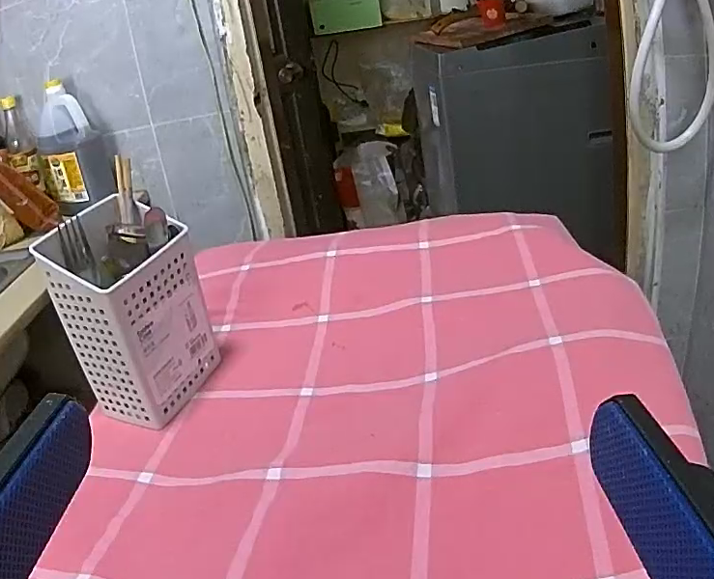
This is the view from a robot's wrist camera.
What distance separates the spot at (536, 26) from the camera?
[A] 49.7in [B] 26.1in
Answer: A
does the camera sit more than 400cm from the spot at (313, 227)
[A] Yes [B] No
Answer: B
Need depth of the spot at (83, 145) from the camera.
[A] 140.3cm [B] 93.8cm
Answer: B
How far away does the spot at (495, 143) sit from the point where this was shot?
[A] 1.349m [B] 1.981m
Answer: A
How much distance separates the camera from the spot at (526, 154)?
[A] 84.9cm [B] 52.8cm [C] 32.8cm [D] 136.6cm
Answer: D
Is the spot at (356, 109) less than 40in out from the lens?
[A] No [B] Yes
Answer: A
